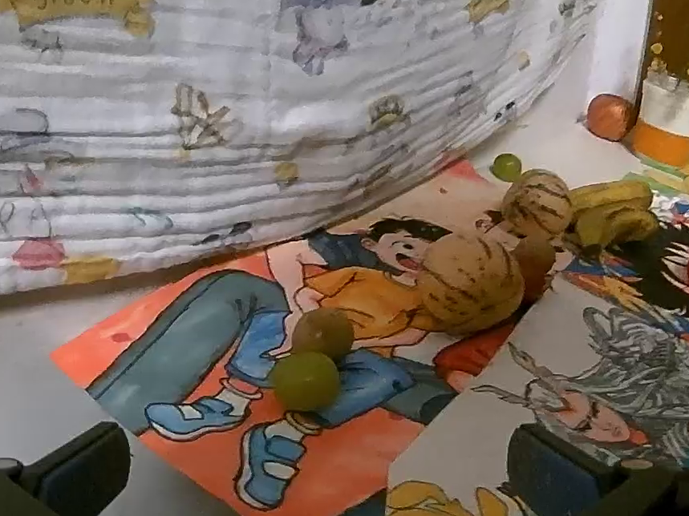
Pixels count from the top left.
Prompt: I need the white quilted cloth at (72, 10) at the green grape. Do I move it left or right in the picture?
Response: right

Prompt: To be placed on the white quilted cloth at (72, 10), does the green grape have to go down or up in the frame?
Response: up

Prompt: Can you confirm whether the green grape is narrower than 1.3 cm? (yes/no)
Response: no

